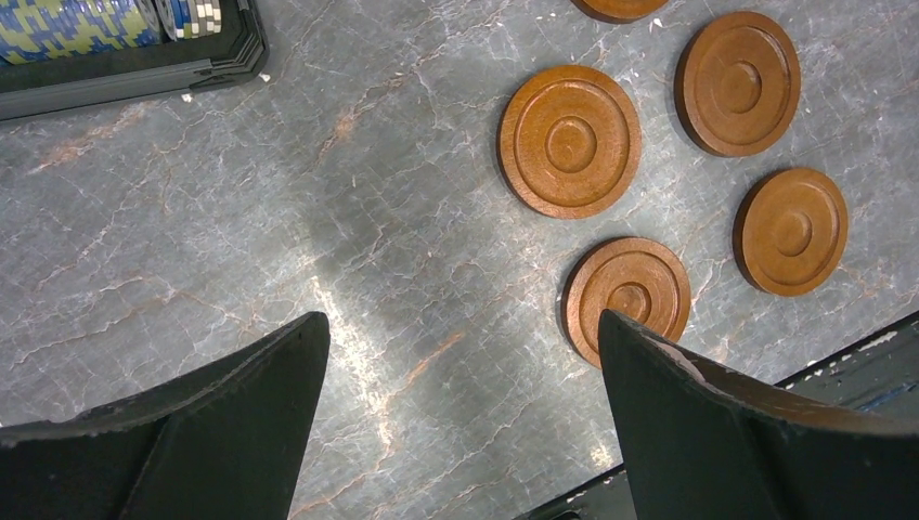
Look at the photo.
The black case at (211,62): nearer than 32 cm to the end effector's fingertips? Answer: yes
